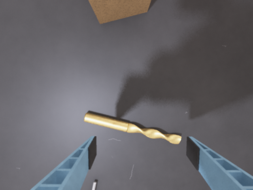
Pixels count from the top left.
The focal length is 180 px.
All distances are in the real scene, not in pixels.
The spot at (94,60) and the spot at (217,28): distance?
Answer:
0.150 metres.
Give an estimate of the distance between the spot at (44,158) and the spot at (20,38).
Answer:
0.149 metres.
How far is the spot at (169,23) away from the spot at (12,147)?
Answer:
0.245 metres.
